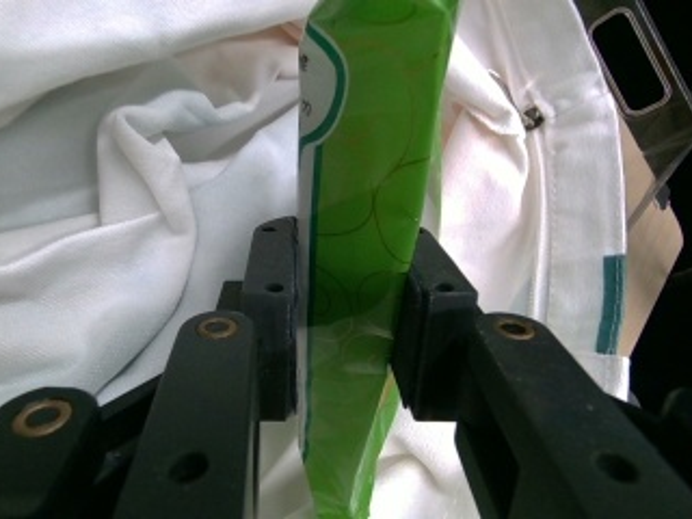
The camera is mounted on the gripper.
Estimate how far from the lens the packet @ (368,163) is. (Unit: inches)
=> Somewhere near 3.1 inches.
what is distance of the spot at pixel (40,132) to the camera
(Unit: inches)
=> Approximately 5.6 inches.
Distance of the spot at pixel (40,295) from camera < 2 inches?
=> No
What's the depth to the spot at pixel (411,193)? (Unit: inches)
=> The spot at pixel (411,193) sits about 3.2 inches away.
